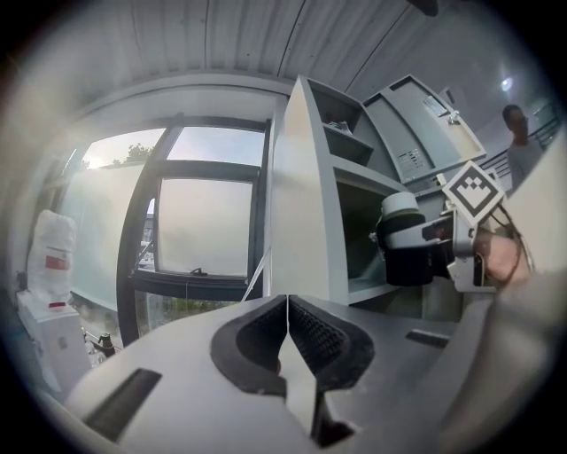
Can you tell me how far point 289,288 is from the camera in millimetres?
282

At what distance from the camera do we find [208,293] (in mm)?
674

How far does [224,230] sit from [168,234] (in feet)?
1.536

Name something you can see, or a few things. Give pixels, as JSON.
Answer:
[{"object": "cup", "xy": [409, 269]}]

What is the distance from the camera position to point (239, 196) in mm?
1018

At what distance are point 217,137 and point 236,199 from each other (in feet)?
2.283

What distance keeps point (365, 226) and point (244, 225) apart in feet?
2.692

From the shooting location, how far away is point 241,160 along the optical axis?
1.051 metres

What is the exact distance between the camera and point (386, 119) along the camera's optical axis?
320mm

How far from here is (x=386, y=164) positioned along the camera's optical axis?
1.125 ft

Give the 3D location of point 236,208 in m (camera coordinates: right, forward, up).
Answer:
(-0.378, 1.001, 0.149)

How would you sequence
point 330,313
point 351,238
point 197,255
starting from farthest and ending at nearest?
point 197,255 → point 351,238 → point 330,313

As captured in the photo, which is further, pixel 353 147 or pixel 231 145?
pixel 231 145

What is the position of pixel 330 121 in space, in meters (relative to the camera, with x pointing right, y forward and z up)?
(0.192, 0.462, 0.454)

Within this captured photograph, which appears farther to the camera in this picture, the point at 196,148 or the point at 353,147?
the point at 196,148

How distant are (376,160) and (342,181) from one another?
29.8cm

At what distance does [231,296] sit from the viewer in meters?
0.707

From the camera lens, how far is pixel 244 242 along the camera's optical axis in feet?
3.233
